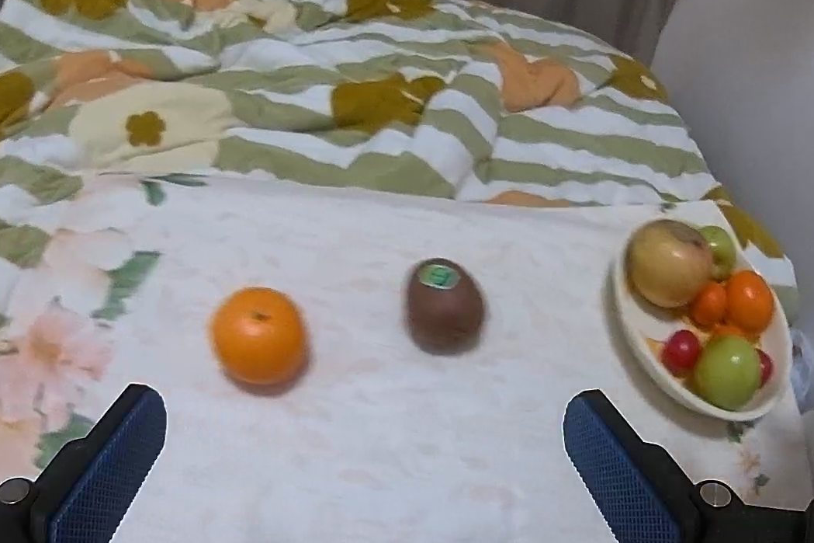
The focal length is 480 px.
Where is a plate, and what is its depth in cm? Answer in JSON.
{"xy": [652, 320], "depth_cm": 33.4}
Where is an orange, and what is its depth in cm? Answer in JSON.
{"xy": [260, 341], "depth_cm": 25.8}
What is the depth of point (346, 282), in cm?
34.1
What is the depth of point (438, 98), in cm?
73.5
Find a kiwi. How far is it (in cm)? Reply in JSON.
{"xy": [445, 309], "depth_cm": 29.1}
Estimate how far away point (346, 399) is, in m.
0.285
